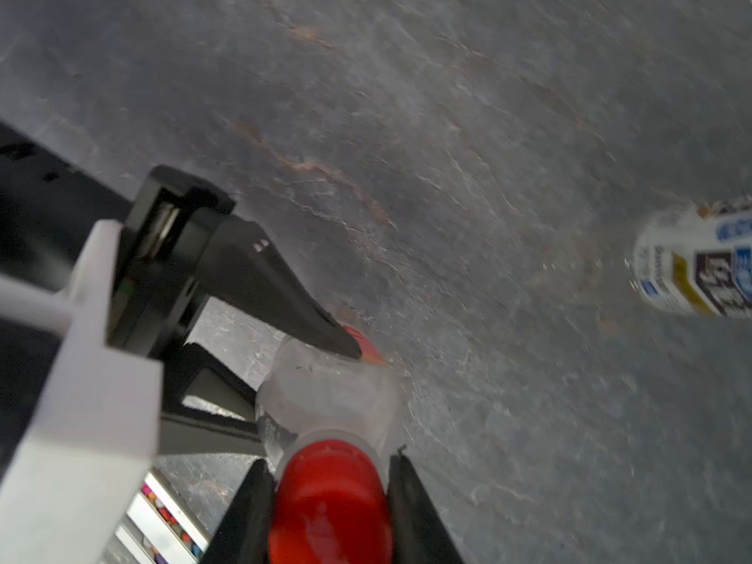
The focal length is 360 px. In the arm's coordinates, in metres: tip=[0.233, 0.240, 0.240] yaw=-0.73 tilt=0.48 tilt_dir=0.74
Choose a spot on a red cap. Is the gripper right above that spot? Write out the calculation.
Red cap: at (327, 519)
Spot straight below the gripper: (313, 343)
Error right in the image ≈ -0.001 m
Error up in the image ≈ 0.004 m
Image right, in the arm's axes = (cos(yaw), sin(yaw)) = (cos(-0.73), sin(-0.73)) = (0.745, -0.667)
Image up, in the arm's axes = (-sin(yaw), cos(yaw)) = (0.667, 0.745)
Move = error right × image right + error up × image up = -0.001 × (0.745, -0.667) + 0.004 × (0.667, 0.745) = (0.002, 0.004) m
New position = tip + move = (0.233, 0.240) + (0.002, 0.004) = (0.235, 0.244) m
Distance to move = √(0.002² + 0.004²) = 0.004 m
Lined up (within 0.02 m)? 0.004 < 0.02, so yes
